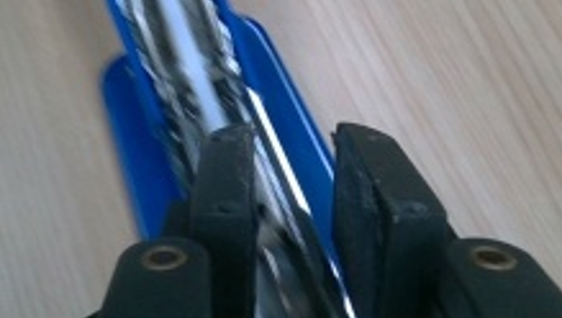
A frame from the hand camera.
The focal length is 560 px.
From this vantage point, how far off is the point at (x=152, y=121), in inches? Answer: ~5.2 inches
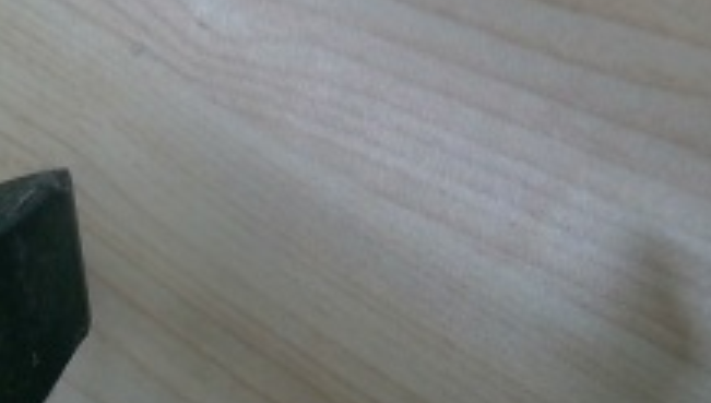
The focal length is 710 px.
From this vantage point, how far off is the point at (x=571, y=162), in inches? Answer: ~4.6 inches
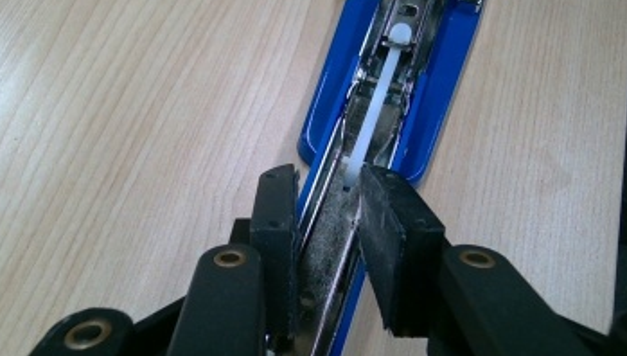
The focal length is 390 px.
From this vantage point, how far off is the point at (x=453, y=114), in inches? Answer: ~6.4 inches
